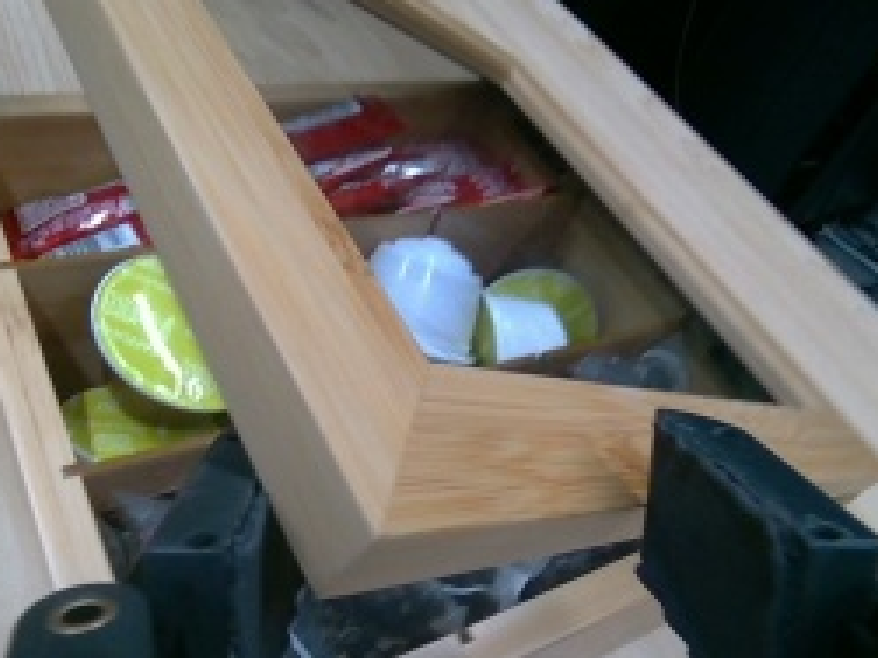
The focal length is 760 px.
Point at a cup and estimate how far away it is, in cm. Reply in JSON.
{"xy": [428, 278], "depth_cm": 24.7}
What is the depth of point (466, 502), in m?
0.09
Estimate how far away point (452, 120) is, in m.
0.33
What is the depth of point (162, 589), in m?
0.07
